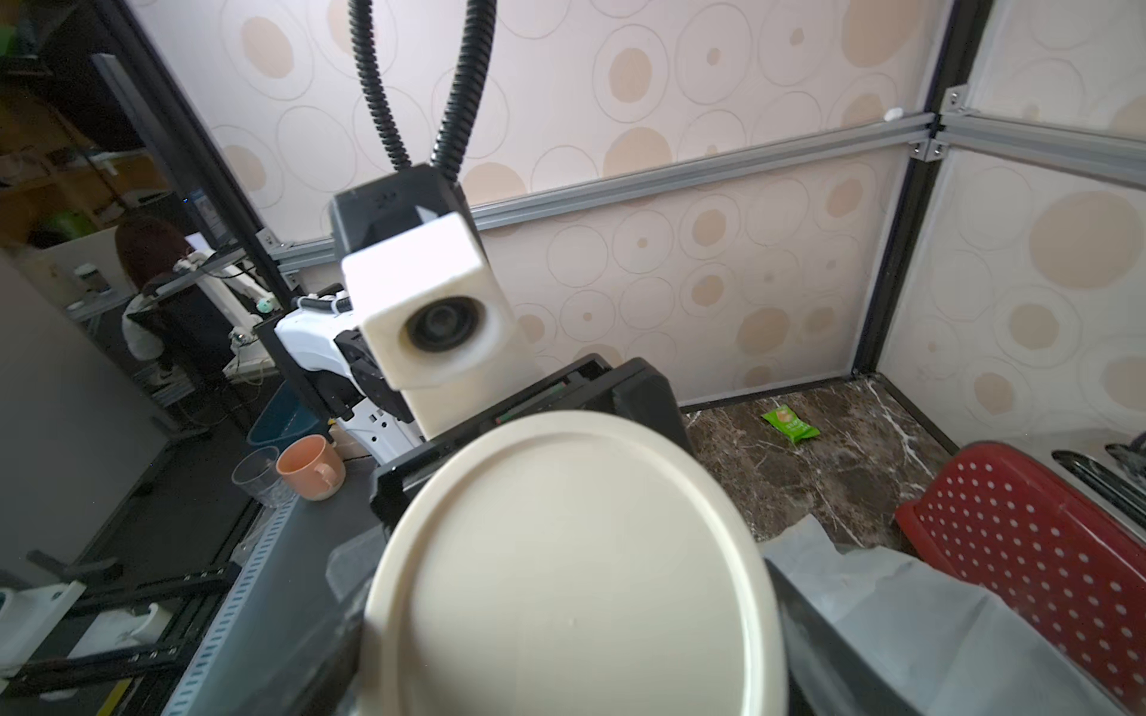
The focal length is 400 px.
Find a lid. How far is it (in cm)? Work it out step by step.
Pixel: (570, 588)
Edges: (380, 563), (762, 563)
Size in the image = 762 - 380 = 382 px
Real size ≈ 7.5 cm
Distance from the camera = focal length * real size / size in the image = 400 * 7.5 / 382 = 7.9 cm
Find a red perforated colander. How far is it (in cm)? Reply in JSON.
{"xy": [1000, 525], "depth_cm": 42.8}
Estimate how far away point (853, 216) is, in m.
0.678
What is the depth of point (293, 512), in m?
0.782
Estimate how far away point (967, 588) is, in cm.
26.0
